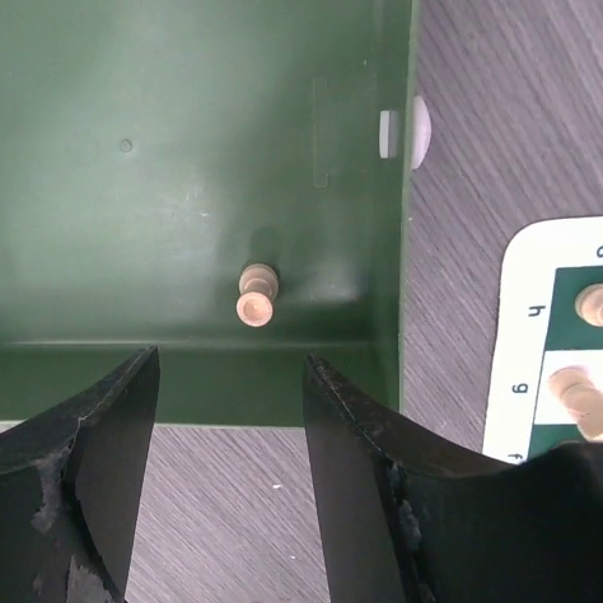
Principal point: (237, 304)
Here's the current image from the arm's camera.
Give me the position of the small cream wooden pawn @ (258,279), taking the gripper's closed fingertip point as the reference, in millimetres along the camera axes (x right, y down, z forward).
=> (11, -28, 48)
